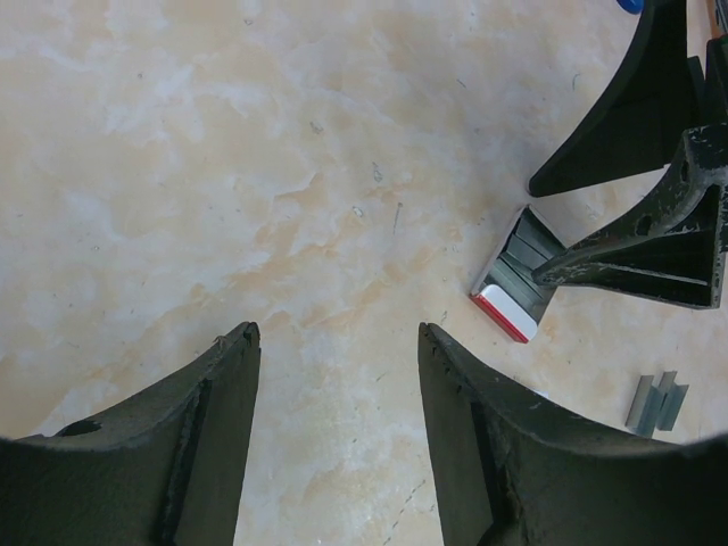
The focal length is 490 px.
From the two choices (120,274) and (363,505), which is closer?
(120,274)

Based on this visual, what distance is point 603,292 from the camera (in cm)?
30.8

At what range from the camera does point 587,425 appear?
0.258ft

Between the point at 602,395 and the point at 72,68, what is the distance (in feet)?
1.033

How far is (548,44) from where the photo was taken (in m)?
0.344

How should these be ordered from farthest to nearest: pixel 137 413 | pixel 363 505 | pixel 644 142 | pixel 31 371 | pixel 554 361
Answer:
pixel 554 361 > pixel 644 142 > pixel 363 505 > pixel 31 371 > pixel 137 413

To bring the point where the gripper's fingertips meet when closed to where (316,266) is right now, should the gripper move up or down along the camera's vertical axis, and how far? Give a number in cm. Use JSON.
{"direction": "up", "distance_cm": 2.2}

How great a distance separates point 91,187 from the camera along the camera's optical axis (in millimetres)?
190

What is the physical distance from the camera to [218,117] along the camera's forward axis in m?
0.222

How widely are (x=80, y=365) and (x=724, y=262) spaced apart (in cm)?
25.4

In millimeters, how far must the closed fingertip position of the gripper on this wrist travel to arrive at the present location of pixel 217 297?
76

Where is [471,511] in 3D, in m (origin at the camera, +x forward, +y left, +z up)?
(0.093, -0.020, -0.045)

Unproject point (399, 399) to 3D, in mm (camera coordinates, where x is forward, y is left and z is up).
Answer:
(229, -16, -59)

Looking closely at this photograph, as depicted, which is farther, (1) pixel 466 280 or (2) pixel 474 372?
(1) pixel 466 280

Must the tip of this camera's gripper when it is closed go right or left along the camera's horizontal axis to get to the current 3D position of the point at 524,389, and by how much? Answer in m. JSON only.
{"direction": "right", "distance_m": 0.039}

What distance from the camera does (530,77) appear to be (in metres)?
0.326

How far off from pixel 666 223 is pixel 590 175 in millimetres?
102

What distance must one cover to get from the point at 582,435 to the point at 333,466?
0.156m

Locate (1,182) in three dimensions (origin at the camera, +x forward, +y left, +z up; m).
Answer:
(0.176, 0.137, 0.034)

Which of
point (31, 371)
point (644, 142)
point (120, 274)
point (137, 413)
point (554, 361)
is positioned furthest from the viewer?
point (554, 361)

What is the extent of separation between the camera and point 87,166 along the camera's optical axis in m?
0.191

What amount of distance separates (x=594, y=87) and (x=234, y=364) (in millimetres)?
347

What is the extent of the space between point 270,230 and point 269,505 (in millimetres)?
115

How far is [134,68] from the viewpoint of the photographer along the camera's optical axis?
210mm

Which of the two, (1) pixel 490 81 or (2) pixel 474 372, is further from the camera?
(1) pixel 490 81

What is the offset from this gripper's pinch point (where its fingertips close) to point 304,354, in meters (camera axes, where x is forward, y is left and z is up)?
(0.065, 0.018, -0.016)

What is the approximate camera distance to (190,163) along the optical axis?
21.1 centimetres
